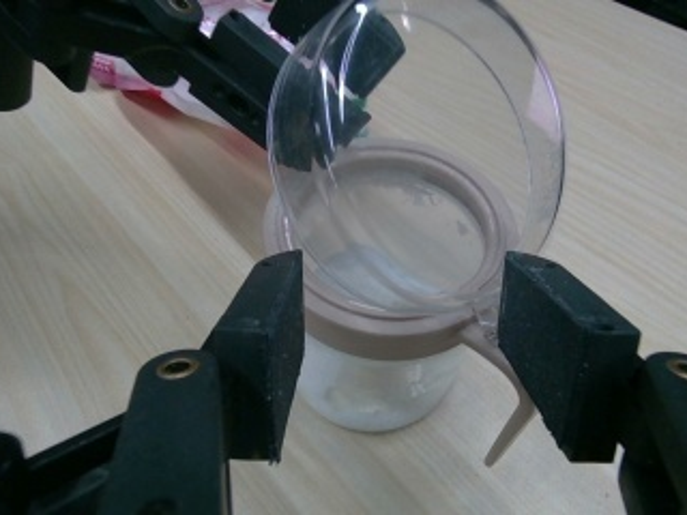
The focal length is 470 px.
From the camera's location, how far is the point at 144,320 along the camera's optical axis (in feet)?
0.748

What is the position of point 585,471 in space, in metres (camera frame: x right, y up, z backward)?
(0.101, -0.089, -0.190)

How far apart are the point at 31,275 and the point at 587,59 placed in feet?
1.407

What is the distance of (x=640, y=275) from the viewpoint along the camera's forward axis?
0.821ft

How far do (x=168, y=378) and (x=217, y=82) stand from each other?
114mm

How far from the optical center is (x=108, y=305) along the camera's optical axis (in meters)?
0.233

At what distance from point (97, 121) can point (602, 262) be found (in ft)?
1.077

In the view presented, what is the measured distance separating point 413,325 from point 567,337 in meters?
0.063

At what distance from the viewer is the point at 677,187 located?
292mm

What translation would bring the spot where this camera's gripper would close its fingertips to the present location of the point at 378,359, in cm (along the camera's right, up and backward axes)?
(-0.3, -2.4, -2.6)

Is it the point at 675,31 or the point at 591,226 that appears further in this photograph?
the point at 675,31

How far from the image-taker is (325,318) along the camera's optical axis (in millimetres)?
132

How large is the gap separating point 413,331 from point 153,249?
0.174m

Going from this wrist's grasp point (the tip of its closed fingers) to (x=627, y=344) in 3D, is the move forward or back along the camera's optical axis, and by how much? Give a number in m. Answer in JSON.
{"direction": "back", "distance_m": 0.045}

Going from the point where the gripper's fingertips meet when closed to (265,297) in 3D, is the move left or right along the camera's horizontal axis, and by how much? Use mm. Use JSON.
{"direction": "left", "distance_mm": 27}

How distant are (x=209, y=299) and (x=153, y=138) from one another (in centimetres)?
13.4

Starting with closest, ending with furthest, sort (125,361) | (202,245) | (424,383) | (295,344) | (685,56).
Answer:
(295,344), (424,383), (125,361), (202,245), (685,56)

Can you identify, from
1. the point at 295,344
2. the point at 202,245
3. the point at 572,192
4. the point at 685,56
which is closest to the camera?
the point at 295,344

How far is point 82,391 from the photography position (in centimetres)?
20.7

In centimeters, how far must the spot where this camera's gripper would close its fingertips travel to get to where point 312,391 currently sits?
9.8

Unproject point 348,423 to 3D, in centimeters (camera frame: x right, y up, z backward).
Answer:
(0.2, -7.0, -19.5)

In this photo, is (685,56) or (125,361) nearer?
(125,361)

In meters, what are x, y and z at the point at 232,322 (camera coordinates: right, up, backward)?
(-0.017, -0.010, -0.071)

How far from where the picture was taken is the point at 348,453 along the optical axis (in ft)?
0.635

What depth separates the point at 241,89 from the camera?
15.1cm

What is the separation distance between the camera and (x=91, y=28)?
5.49 inches

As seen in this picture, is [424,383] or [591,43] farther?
[591,43]
